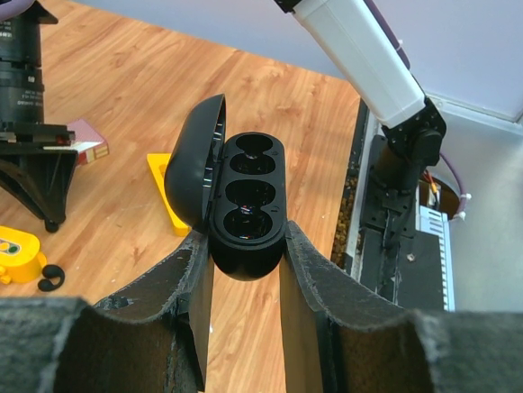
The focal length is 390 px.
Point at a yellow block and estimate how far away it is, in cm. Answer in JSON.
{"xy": [4, 248], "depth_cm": 36.6}
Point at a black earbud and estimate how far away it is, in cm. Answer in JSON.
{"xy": [52, 271], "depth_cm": 38.0}
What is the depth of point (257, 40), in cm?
80.0
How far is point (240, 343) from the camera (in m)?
0.37
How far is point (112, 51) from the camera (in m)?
0.70
